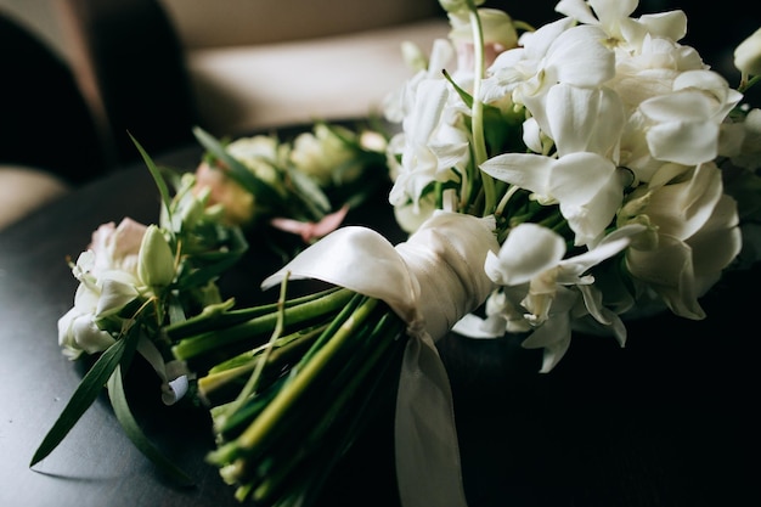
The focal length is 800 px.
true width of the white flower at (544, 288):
2.3 in
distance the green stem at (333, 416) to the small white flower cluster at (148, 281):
5.1 in
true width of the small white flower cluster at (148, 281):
2.7 in
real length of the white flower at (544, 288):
3.8 in
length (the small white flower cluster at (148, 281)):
4.2 in
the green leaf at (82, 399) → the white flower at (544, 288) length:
8.9 in
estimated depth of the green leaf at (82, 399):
15.0 in
